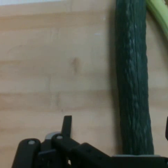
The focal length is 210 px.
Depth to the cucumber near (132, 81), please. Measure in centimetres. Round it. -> 25 cm.
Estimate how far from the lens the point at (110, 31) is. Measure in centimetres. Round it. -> 30 cm.
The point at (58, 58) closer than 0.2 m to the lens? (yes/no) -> No.
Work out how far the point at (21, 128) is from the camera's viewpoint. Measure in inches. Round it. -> 11 in.
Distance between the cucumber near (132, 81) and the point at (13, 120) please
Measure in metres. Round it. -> 0.17 m.
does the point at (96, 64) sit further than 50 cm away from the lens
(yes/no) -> No.
